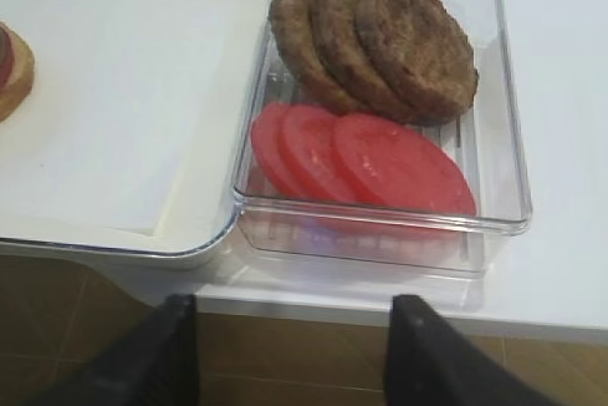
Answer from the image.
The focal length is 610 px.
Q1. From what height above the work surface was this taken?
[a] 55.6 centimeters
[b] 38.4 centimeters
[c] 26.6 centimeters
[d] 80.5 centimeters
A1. c

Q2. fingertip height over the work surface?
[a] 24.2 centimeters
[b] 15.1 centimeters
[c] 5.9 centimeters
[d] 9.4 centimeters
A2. b

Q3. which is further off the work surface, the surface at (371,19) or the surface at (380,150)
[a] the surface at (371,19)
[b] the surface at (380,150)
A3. a

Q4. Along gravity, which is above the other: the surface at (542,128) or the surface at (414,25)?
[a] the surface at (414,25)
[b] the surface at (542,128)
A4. a

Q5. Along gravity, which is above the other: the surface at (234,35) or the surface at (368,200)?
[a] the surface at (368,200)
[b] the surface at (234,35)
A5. a

